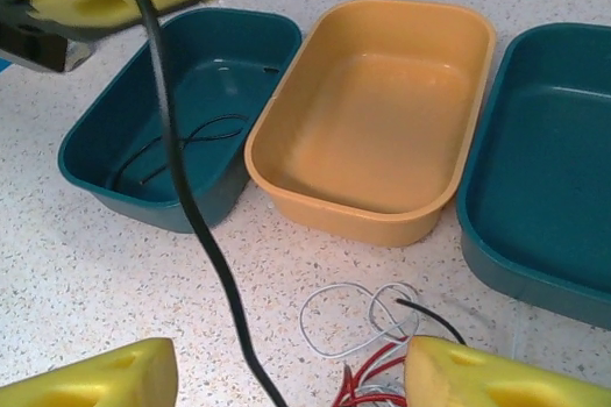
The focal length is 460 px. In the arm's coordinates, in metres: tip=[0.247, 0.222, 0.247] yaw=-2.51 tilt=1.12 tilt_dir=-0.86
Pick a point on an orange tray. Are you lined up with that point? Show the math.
Orange tray: pixel (357, 145)
Going straight down, the gripper lands: below the picture
Gap right in the picture ~ 0.030 m
Gap up in the picture ~ 0.262 m
Picture right, in the arm's axes = (cos(yaw), sin(yaw)) = (cos(-2.51), sin(-2.51)) = (-0.807, -0.590)
Picture up, in the arm's axes = (-sin(yaw), cos(yaw)) = (0.590, -0.807)
Move = gap right * picture right + gap up * picture up = 0.030 * (-0.807, -0.590) + 0.262 * (0.590, -0.807) = (0.130, -0.229) m
Target = tip + move = (0.247, 0.222) + (0.130, -0.229) = (0.377, -0.007) m
Length of the move = sqrt(0.130**2 + (-0.229)**2) = 0.263 m
Lined up (within 0.02 m)? 0.263 >= 0.02, so no
